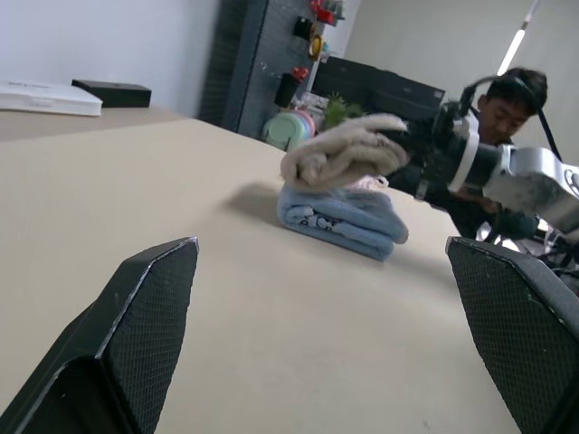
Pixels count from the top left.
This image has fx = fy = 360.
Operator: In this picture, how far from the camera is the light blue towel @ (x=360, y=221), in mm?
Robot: I'd estimate 395 mm.
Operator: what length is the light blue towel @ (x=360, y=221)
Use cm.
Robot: 15.1 cm, roughly.
